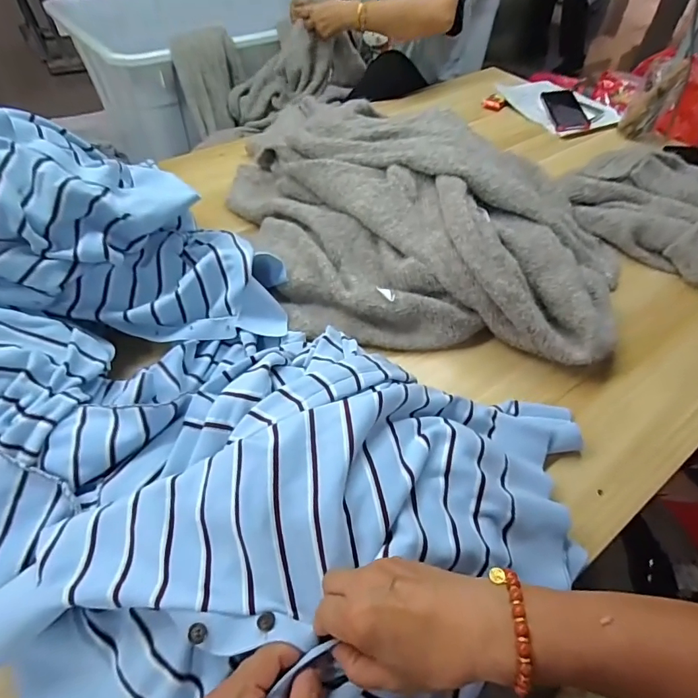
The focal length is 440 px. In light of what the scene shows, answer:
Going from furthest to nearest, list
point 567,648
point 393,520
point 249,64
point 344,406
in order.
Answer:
point 249,64
point 344,406
point 393,520
point 567,648

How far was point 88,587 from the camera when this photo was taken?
0.345 m

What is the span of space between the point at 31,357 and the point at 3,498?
5.56 inches

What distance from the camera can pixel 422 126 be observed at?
2.420 ft

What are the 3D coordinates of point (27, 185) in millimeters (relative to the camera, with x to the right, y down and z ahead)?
(-350, -178, 483)

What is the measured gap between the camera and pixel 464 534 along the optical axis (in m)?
0.380

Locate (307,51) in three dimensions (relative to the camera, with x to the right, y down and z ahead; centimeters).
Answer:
(-10.5, -75.6, 112.6)

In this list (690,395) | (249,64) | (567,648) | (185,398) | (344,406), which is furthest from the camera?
(249,64)

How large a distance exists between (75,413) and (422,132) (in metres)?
0.647

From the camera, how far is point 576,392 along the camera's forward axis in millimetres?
568

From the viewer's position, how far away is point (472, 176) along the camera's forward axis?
645 millimetres

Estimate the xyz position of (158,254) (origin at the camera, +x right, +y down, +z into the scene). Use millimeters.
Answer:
(-251, -124, 586)

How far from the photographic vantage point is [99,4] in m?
1.424

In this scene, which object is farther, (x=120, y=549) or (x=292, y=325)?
(x=292, y=325)

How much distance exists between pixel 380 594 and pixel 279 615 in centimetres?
10.4

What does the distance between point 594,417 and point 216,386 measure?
0.457 m

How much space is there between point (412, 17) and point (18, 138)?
0.921 metres

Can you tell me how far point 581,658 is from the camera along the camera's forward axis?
0.250 metres

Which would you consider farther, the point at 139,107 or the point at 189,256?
the point at 139,107

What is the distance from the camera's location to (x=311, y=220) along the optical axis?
2.205ft

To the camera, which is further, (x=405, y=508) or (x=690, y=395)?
(x=690, y=395)

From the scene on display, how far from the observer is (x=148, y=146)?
152.6cm

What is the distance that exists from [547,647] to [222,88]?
1.417 metres
